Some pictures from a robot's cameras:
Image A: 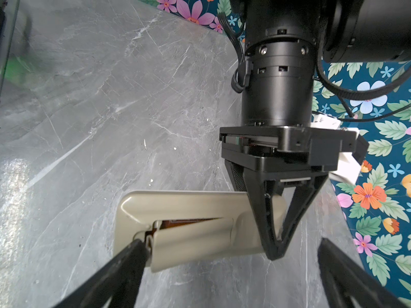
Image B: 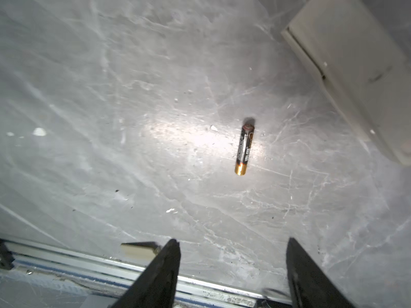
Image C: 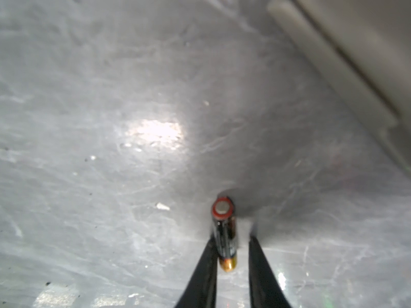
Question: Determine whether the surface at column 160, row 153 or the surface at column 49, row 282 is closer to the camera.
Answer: the surface at column 160, row 153

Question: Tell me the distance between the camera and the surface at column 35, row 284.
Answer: 15.7cm

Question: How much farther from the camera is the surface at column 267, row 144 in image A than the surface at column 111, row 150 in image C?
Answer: 3.4cm

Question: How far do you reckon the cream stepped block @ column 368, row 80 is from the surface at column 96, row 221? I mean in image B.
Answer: 30.6cm

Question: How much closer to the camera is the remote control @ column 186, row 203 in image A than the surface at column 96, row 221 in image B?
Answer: 13.0cm

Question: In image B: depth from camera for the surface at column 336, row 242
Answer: 17.7cm

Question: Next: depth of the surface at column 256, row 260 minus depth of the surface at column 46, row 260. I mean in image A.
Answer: 9.0cm

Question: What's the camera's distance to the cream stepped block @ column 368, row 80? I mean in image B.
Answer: 7.1cm

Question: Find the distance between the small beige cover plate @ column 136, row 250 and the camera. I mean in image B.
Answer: 26.1cm

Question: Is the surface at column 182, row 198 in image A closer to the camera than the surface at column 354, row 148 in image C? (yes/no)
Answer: no

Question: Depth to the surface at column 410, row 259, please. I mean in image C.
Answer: 8.4cm

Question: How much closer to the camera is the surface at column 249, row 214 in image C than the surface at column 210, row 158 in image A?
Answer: 28.6cm

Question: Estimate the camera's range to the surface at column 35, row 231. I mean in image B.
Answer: 29.8cm

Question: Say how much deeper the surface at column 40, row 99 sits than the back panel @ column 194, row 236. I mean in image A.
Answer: 16.9cm

